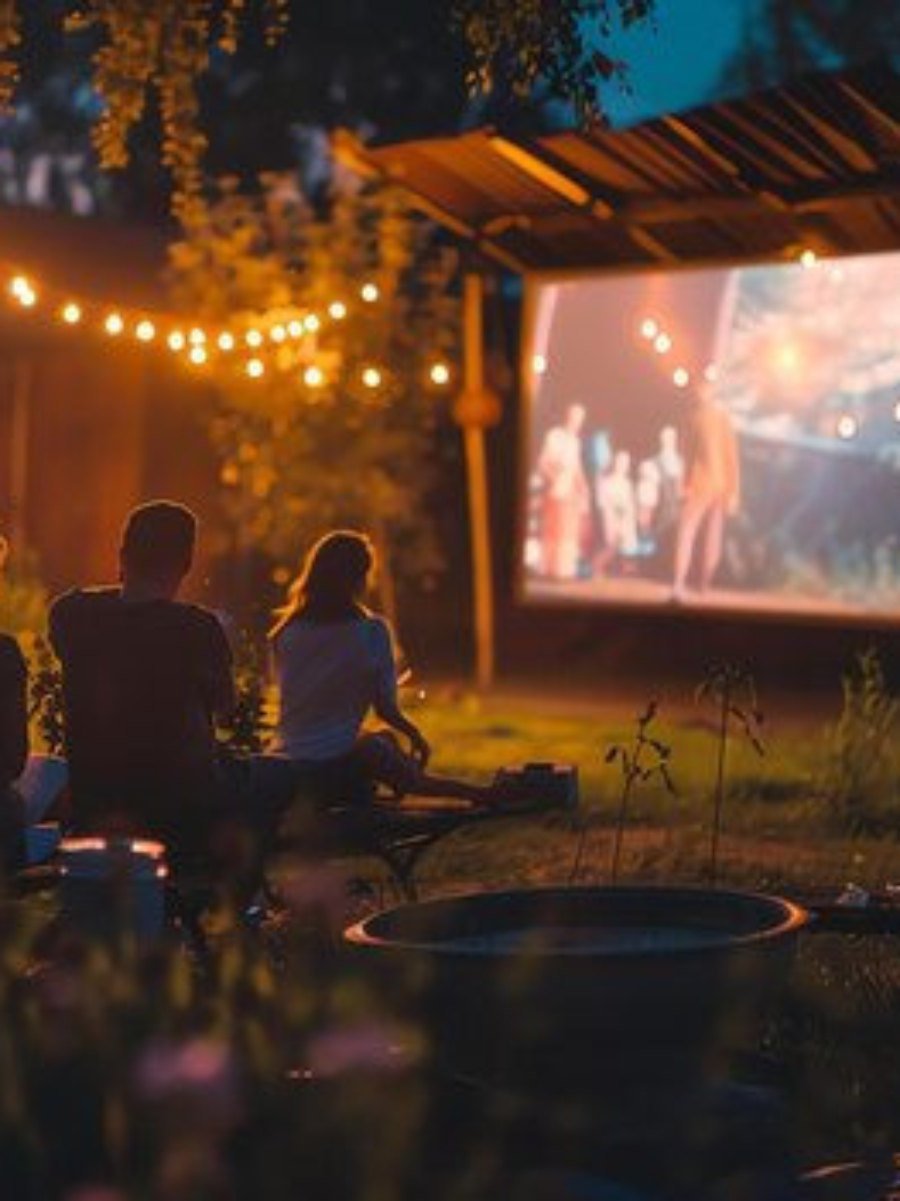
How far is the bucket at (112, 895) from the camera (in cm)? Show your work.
Endpoints: (57, 889), (169, 889)
Physical size ~ 21.5 cm
Size in the image = 169 - 57 = 112 px
Focal length ~ 2710 px
Distance = focal length * physical size / size in the image = 2710 * 21.5 / 112 = 520.2 cm
